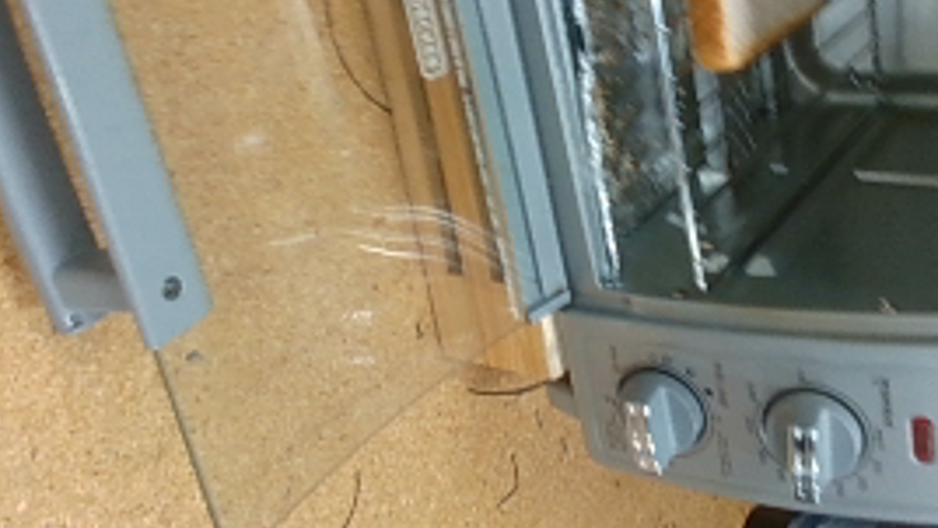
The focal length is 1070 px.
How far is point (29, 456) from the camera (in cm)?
34.1
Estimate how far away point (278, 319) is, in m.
0.42
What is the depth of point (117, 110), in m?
0.29
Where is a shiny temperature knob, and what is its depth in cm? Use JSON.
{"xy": [663, 414], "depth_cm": 42.2}
